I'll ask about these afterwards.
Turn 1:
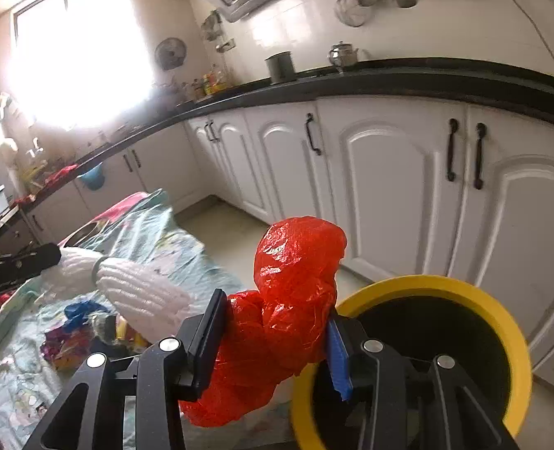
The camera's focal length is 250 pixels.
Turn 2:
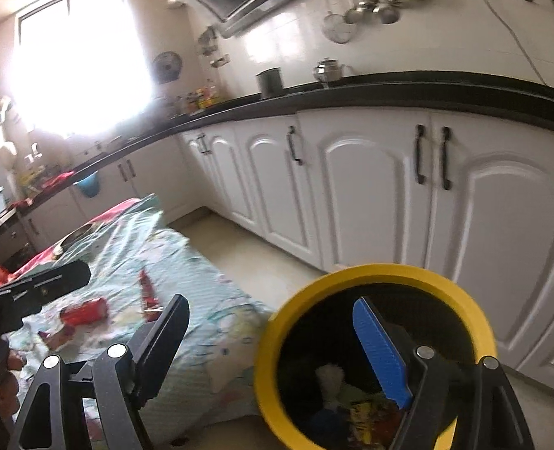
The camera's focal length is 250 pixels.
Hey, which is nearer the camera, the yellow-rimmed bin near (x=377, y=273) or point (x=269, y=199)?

Going with the yellow-rimmed bin near (x=377, y=273).

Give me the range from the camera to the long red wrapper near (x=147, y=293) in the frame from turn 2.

Around 298 mm.

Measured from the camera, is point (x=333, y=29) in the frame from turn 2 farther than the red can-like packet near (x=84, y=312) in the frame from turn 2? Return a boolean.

true

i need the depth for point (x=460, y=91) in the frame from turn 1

Estimated at 300 mm.

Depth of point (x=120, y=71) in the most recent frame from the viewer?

That's 1598 mm.

